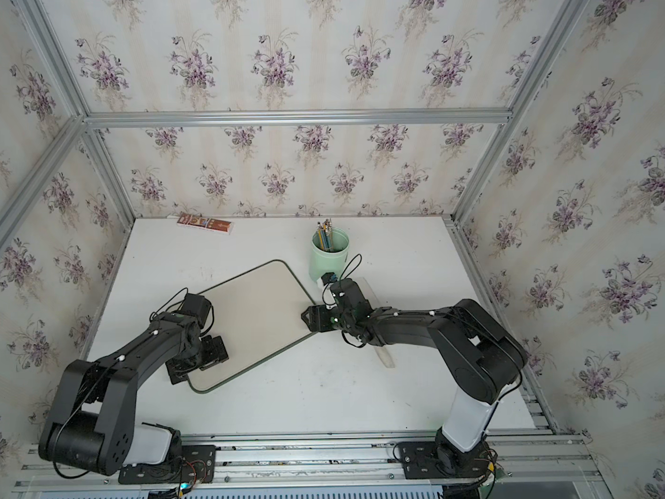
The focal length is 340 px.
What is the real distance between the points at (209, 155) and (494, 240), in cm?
94.6
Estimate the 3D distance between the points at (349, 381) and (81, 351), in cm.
73.8
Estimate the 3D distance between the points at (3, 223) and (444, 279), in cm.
113.4
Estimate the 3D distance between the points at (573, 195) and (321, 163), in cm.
66.2
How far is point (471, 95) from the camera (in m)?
0.953
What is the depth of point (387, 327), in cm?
65.9
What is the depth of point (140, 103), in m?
0.959
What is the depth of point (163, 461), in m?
0.629
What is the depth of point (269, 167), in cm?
113.3
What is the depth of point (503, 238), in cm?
105.7
